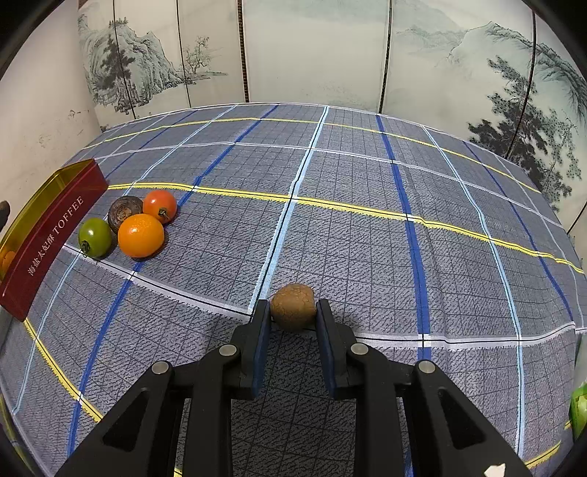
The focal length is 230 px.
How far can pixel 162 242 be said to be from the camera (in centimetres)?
15.8

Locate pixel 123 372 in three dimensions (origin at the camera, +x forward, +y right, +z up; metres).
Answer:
(0.097, -0.107, -0.078)

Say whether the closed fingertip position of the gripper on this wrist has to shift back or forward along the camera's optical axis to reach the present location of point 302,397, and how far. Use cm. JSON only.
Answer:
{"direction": "back", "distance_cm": 3.3}

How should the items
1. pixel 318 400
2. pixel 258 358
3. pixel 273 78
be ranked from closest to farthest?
pixel 258 358 → pixel 318 400 → pixel 273 78

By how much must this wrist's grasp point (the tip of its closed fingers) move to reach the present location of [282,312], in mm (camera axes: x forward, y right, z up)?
(-22, -6, 6)

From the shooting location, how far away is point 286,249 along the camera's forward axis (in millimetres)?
159

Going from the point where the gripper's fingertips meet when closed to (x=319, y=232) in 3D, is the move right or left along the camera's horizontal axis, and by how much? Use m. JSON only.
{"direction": "right", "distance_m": 0.020}

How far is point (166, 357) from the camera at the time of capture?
0.108 meters

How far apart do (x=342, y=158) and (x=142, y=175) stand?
26.1 centimetres

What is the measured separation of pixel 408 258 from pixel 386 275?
0.025 meters

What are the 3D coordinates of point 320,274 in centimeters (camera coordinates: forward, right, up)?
(14.6, 1.9, -1.6)

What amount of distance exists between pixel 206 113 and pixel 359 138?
13.46 inches

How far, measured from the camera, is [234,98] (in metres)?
0.752

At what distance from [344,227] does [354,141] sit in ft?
0.590

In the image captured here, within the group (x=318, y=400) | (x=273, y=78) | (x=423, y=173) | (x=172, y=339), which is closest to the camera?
(x=318, y=400)

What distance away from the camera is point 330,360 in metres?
0.071

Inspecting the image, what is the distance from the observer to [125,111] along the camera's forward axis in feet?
3.245

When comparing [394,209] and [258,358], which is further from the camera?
[394,209]

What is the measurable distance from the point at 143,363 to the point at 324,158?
0.258m

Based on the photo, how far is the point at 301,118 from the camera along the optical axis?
0.344m

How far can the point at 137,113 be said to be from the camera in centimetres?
100.3

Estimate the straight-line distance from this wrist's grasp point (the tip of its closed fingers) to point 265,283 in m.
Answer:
0.026

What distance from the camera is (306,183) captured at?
21.0 cm

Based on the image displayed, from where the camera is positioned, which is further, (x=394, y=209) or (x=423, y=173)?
(x=423, y=173)

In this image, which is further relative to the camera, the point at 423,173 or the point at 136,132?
the point at 136,132

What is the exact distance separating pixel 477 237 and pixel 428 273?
0.090 meters

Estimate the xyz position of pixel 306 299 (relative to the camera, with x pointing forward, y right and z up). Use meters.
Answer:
(0.109, 0.007, -0.025)
